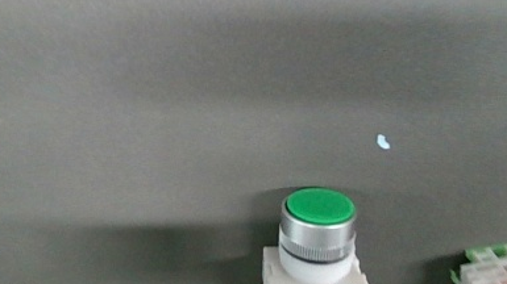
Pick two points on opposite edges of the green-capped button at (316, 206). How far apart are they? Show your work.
Physical span ≈ 2.5 cm
Opposite edges: (286, 206), (353, 206)
Apparent span = 353 - 286 = 67 px
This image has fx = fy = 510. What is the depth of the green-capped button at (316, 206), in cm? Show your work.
Distance = focal length · physical span / apparent span = 510 · 2.5 / 67 = 19.0 cm
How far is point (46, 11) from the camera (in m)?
0.173
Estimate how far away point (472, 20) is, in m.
0.176
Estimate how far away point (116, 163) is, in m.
0.194
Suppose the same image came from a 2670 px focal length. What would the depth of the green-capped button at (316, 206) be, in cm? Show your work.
Distance = focal length · physical span / apparent span = 2670 · 2.5 / 67 = 99.6 cm
